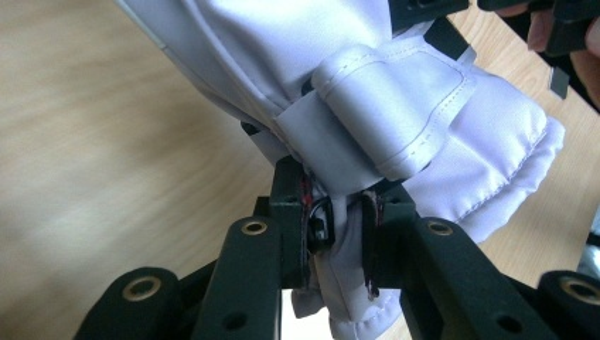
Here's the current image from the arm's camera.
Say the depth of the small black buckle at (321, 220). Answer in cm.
8.8

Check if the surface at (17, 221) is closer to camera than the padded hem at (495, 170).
No

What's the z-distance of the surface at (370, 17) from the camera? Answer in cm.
8.4

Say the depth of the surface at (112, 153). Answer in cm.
17.5

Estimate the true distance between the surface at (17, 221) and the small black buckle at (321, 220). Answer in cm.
15.8

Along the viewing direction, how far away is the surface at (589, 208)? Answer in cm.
29.0

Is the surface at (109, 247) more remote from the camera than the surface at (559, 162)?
No

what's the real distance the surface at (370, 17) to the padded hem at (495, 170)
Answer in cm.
6.2

